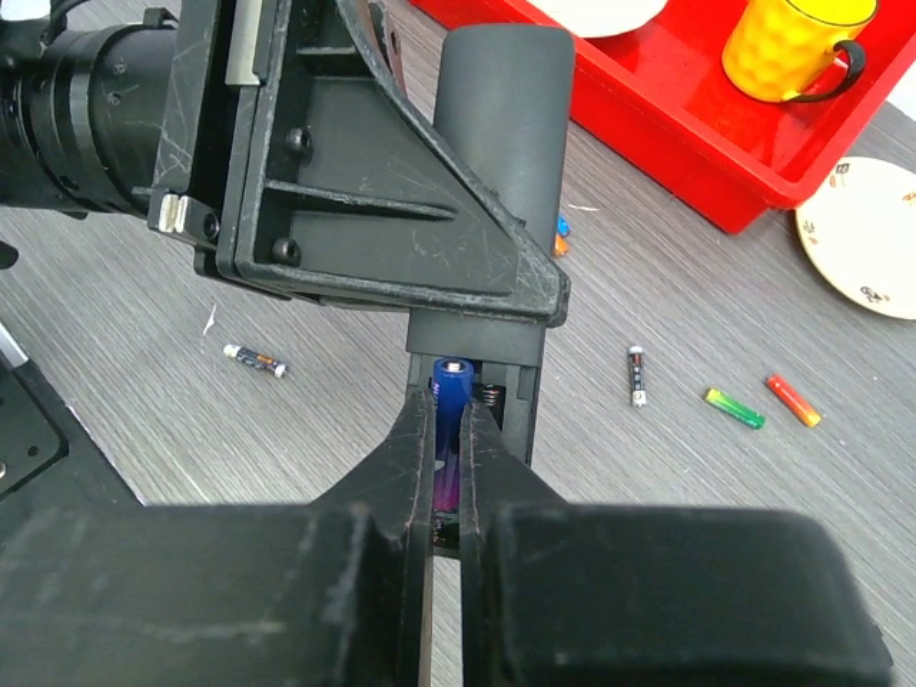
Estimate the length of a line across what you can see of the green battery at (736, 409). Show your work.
Physical size: about 4.5 cm
Edges: (706, 392), (763, 425)
Size in pixels = sqrt((763 - 706)^2 + (425 - 392)^2) = 66 px
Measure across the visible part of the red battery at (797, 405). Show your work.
Physical size: about 4.5 cm
Edges: (769, 377), (816, 424)
Size in pixels = sqrt((816 - 769)^2 + (424 - 377)^2) = 66 px
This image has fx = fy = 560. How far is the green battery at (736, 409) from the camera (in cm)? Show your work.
Depth = focal length * physical size / size in pixels = 560 * 4.5 / 66 = 38.2 cm
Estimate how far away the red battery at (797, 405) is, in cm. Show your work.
Depth = focal length * physical size / size in pixels = 560 * 4.5 / 66 = 38.2 cm
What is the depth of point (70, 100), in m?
0.16
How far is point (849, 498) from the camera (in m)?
0.38
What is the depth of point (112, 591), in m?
0.03
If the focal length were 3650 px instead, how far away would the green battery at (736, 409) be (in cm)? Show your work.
Depth = focal length * physical size / size in pixels = 3650 * 4.5 / 66 = 248.9 cm
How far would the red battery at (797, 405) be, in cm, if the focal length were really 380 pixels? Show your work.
Depth = focal length * physical size / size in pixels = 380 * 4.5 / 66 = 25.9 cm
